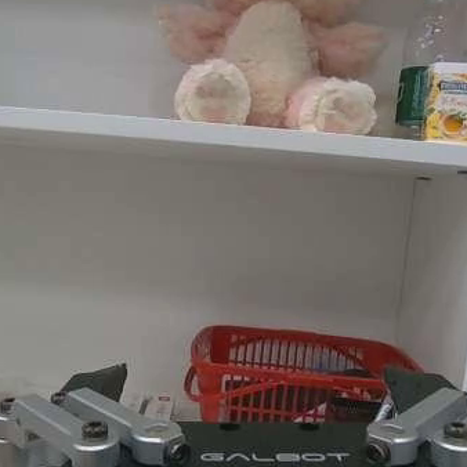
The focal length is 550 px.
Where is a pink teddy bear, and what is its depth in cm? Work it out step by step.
Pixel: (267, 32)
Edges: (159, 15), (382, 35)
Size in the image = √((382 - 159)² + (35 - 15)²) = 224 px
Actual size ≈ 23.9 cm
Distance from the camera = focal length · actual size / size in the image = 550 · 23.9 / 224 = 58.7 cm
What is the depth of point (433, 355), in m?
0.557
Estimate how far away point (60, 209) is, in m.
0.714
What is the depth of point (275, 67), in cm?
55.1
